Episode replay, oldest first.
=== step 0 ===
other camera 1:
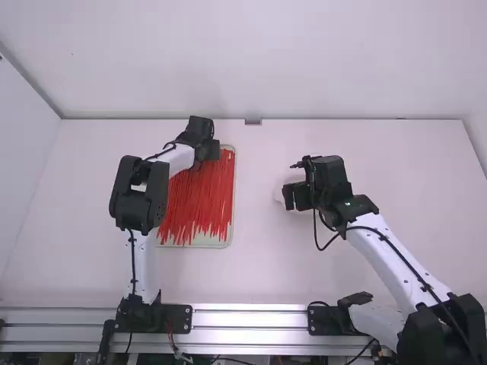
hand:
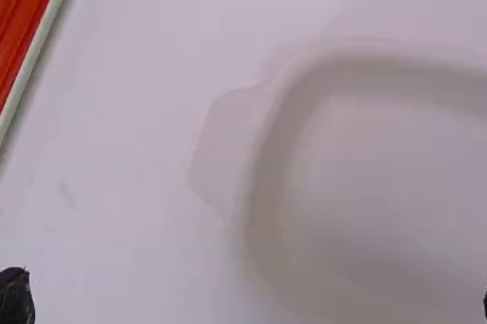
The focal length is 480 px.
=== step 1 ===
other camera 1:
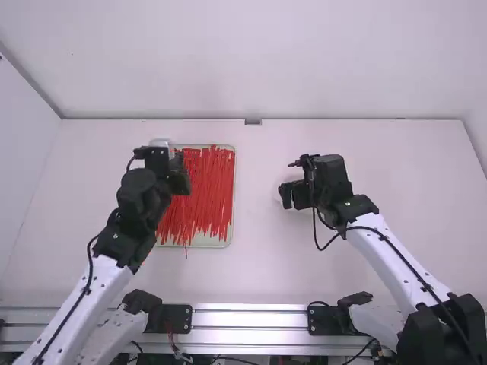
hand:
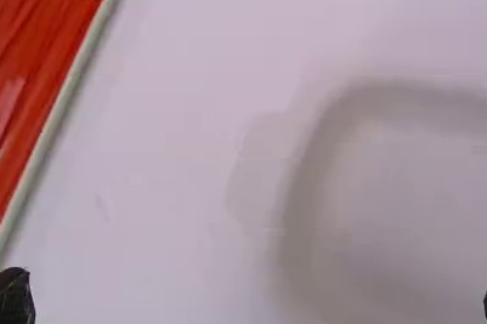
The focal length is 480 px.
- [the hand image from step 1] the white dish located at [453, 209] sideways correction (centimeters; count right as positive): +10.1
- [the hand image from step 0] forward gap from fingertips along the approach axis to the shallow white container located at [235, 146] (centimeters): 13.0
